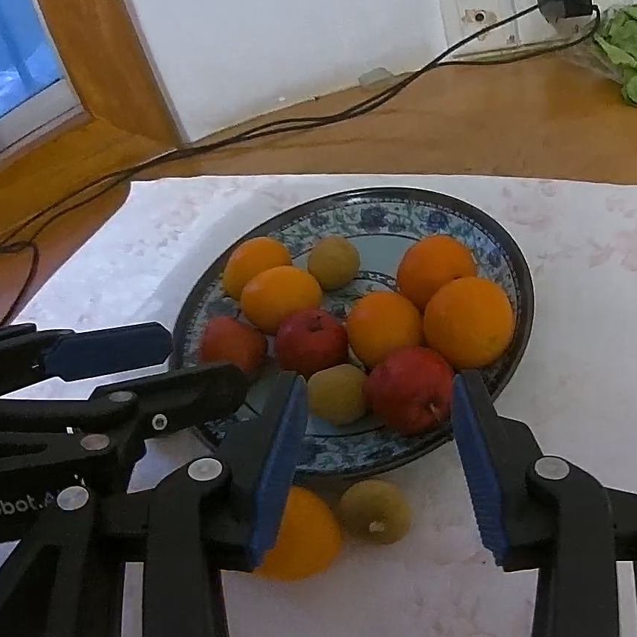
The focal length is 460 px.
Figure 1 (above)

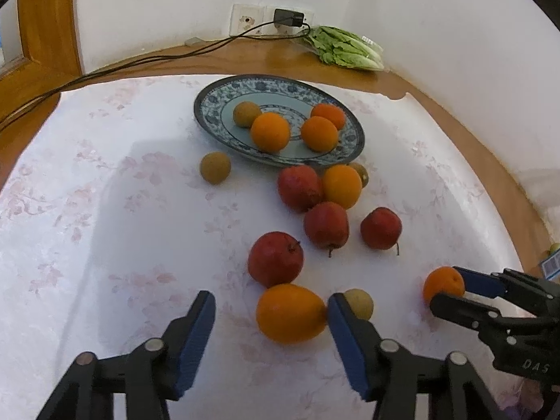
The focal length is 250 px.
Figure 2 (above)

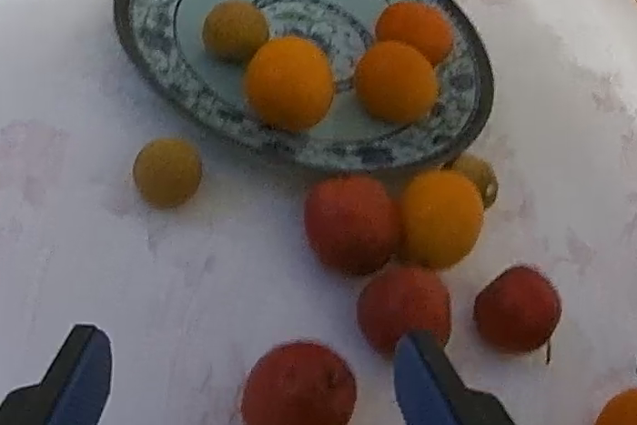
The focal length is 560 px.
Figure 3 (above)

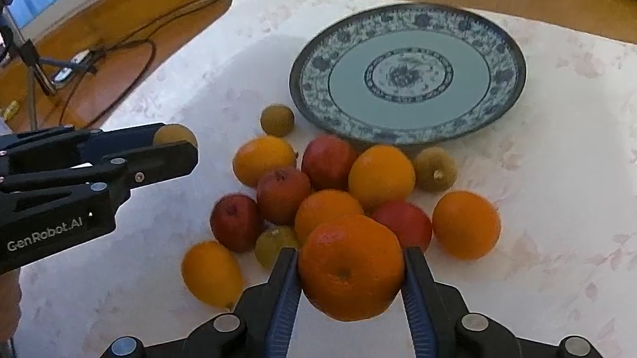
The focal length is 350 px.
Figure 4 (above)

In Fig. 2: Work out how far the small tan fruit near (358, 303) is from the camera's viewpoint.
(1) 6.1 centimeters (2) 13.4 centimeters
2
